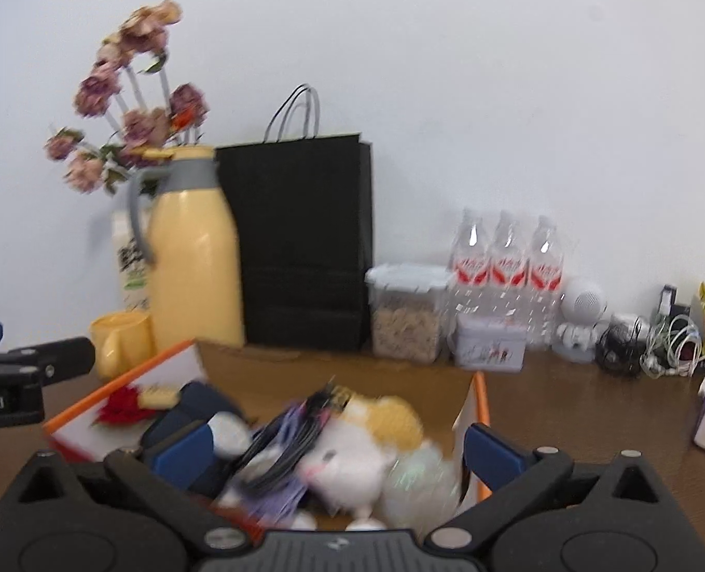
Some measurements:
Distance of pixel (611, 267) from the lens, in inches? 22.9
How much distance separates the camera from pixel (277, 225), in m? 0.586
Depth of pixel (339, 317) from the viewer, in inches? 22.8
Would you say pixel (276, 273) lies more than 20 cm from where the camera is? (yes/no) yes
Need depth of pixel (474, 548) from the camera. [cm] 4.9
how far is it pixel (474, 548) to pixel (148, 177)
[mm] 507
